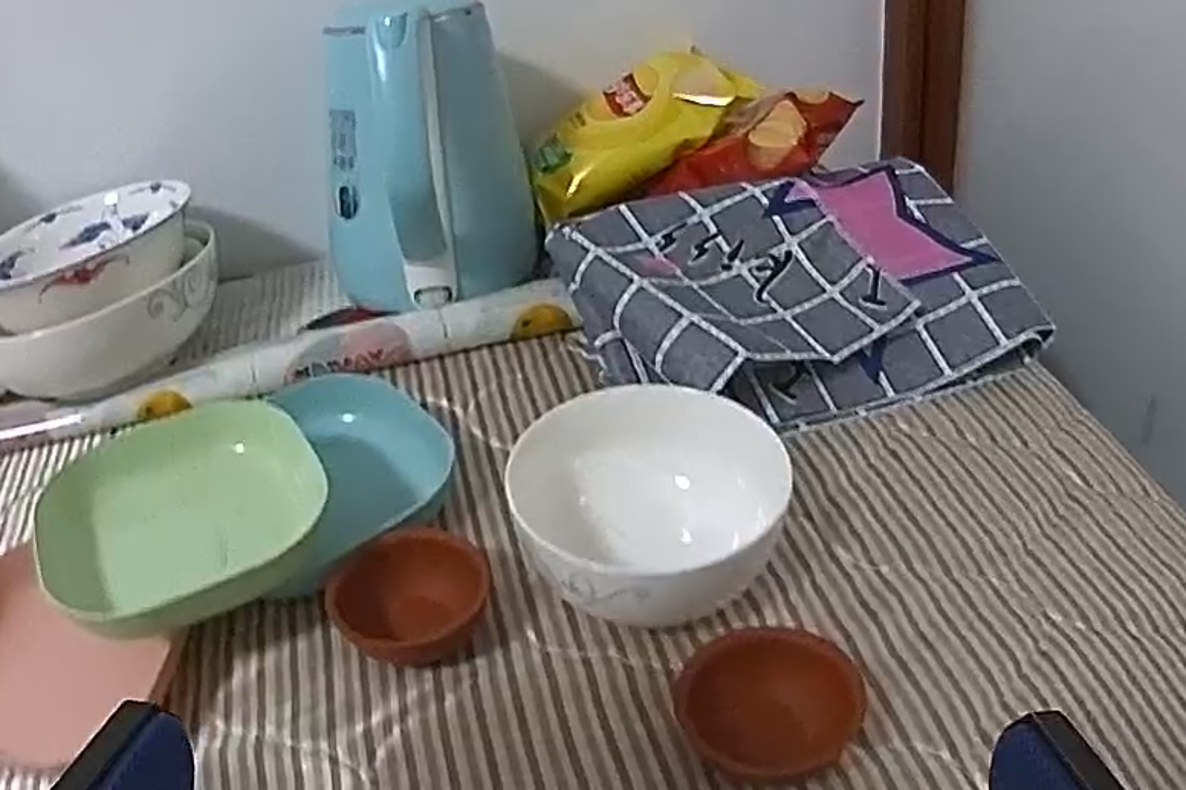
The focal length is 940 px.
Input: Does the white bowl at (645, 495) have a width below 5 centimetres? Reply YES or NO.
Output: NO
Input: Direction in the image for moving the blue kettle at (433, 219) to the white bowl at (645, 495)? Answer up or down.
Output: down
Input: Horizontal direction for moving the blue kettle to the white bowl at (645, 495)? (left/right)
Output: right
